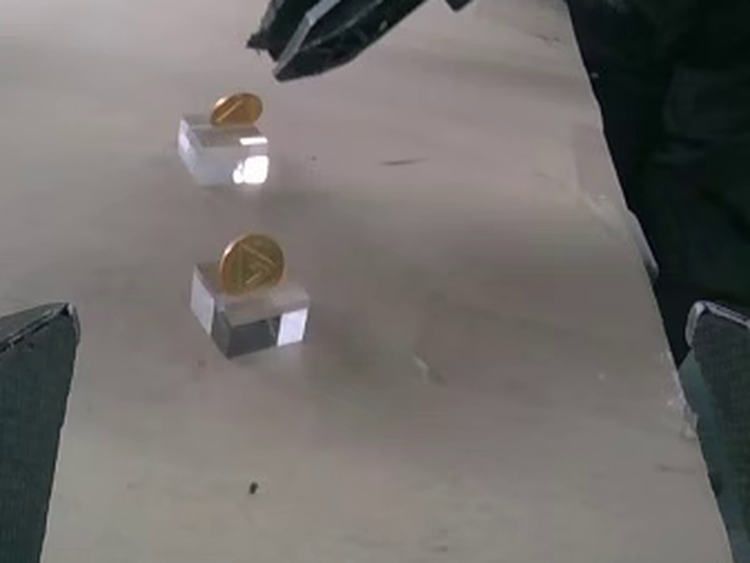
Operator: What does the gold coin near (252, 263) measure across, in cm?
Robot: about 2.2 cm
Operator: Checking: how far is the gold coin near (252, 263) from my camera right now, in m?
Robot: about 0.271 m
